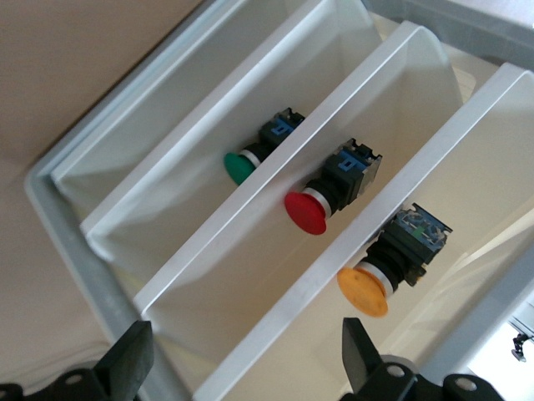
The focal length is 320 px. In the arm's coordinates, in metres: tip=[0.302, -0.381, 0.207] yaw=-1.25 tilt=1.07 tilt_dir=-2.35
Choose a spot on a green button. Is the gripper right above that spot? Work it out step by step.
Green button: pixel (239, 167)
Spot straight below the gripper: (128, 174)
Offset right in the image ≈ 0.078 m
Offset up in the image ≈ -0.036 m, after correcting for the viewing angle (in raw pixels, the point is above the landing spot)
Image right, in the arm's axes = (cos(yaw), sin(yaw)) = (cos(-1.25), sin(-1.25)) = (0.315, -0.949)
Image up, in the arm's axes = (-sin(yaw), cos(yaw)) = (0.949, 0.315)
Move = offset right × image right + offset up × image up = 0.078 × (0.315, -0.949) + (-0.036) × (0.949, 0.315) = (-0.010, -0.085) m
Goal = tip + move = (0.302, -0.381) + (-0.010, -0.085) = (0.292, -0.466) m
Length of the move = √((-0.010)² + (-0.085)²) = 0.086 m
Lined up (within 0.02 m)? 0.086 ≥ 0.02, so no
